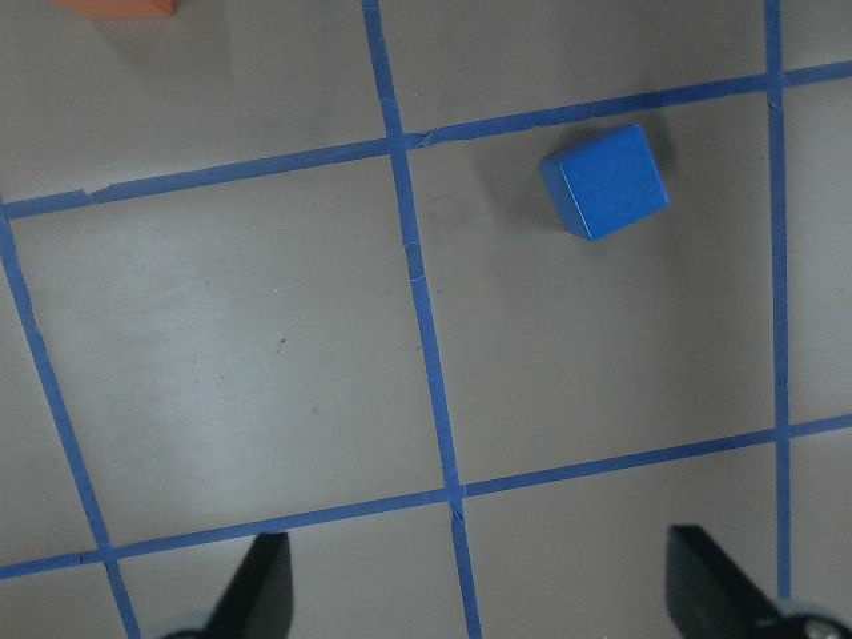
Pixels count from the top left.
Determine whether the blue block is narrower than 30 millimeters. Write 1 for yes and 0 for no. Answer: 0
